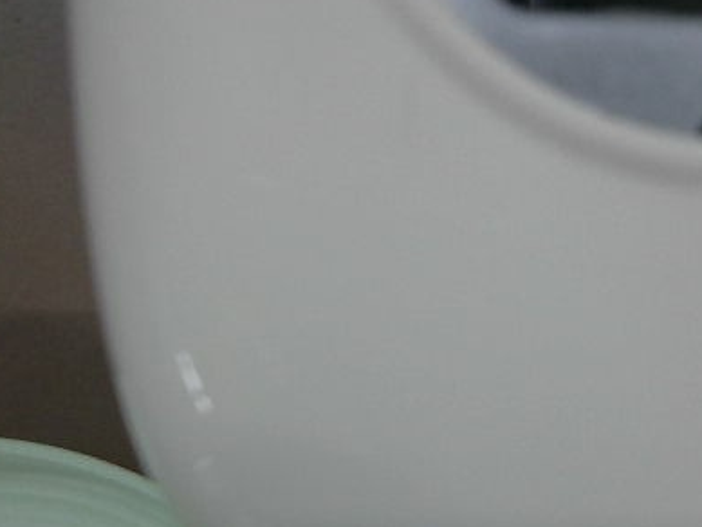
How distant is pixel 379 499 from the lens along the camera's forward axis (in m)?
0.065

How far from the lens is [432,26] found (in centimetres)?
6.4

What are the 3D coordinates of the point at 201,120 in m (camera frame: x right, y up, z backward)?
(-0.011, 0.011, -0.065)

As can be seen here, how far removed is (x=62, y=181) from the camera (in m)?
0.216

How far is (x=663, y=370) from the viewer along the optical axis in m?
0.063

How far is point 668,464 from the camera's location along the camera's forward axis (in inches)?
2.47

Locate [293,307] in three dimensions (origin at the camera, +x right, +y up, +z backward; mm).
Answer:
(-4, -3, -64)

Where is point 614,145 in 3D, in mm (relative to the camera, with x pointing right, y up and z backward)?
(20, 9, -64)

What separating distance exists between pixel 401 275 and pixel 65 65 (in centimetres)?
17.7

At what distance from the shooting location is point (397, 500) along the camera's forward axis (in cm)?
6.4

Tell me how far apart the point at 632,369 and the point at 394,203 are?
0.022m

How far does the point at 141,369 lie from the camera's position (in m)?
0.069

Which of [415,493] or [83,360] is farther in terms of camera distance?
[83,360]

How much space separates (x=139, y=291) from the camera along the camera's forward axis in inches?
2.67

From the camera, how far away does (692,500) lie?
2.47 inches

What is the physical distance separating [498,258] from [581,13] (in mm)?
121

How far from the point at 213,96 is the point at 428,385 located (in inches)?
1.08

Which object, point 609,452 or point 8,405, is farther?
point 8,405

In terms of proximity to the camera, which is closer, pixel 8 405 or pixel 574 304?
pixel 574 304

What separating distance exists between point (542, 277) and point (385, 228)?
0.041 feet
